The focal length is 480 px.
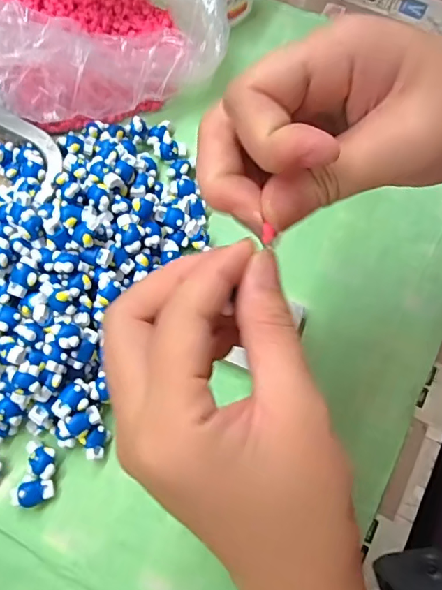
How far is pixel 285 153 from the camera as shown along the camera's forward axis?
0.511 ft

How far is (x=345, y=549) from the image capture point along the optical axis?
5.92 inches

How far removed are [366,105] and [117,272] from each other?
170 mm

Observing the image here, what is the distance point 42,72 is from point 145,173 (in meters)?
0.09

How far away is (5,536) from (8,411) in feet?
0.23

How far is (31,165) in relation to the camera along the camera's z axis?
0.970 ft

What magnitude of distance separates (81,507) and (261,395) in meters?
0.16

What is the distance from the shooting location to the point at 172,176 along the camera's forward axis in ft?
1.06

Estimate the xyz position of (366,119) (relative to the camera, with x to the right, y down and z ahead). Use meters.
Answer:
(0.050, -0.062, 0.169)

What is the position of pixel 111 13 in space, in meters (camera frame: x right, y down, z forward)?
(-0.083, -0.210, 0.348)

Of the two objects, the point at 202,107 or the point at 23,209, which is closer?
the point at 23,209

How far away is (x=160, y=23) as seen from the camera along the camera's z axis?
0.35 meters

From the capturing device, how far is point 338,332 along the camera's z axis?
0.982ft

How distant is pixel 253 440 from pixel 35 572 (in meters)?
0.18

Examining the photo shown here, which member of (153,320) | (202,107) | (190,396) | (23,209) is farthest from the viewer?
(202,107)

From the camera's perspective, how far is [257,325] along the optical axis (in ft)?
0.54

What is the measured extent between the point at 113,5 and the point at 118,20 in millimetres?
13

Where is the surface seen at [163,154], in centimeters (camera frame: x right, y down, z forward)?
(-4.1, -9.8, 32.7)

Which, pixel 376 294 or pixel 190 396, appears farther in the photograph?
pixel 376 294

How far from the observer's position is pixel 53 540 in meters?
0.25

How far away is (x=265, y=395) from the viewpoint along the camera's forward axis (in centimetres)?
15.4

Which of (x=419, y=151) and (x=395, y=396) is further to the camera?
(x=395, y=396)

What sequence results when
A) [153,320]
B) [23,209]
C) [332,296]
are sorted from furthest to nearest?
1. [332,296]
2. [23,209]
3. [153,320]
